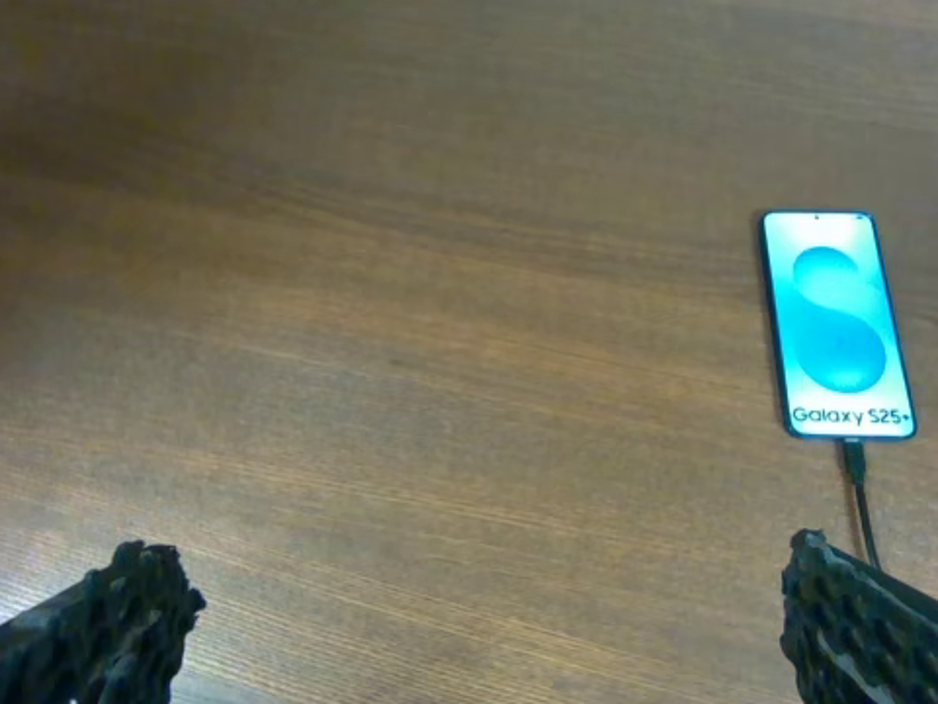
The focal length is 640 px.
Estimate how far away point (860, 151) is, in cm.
45.7
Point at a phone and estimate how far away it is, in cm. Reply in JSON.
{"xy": [835, 331], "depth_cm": 40.0}
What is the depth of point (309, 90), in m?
0.490
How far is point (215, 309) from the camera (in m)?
0.422
